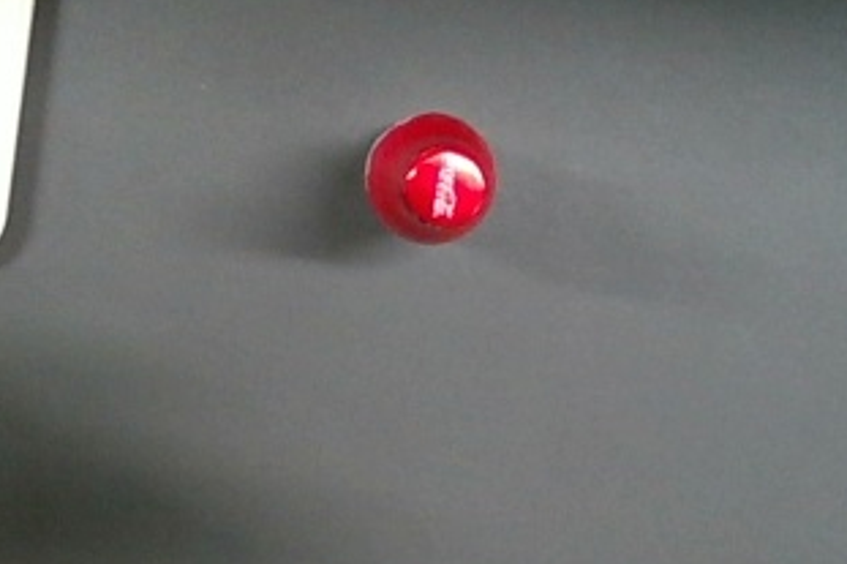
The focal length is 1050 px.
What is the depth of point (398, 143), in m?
0.411
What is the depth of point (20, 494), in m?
0.549
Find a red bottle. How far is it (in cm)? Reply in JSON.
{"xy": [434, 164], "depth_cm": 39.5}
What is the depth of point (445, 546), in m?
0.561
